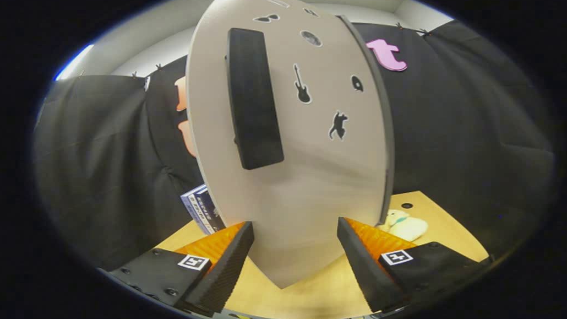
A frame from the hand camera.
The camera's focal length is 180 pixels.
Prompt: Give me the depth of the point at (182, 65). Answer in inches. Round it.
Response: around 38 in

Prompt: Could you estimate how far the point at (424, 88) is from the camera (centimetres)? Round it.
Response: around 74 cm

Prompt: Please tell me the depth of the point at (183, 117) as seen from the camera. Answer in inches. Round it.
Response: around 40 in

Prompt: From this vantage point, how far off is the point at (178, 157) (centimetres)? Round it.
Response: around 106 cm

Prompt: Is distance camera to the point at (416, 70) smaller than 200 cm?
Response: yes

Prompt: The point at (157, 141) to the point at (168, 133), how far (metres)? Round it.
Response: around 0.11 m

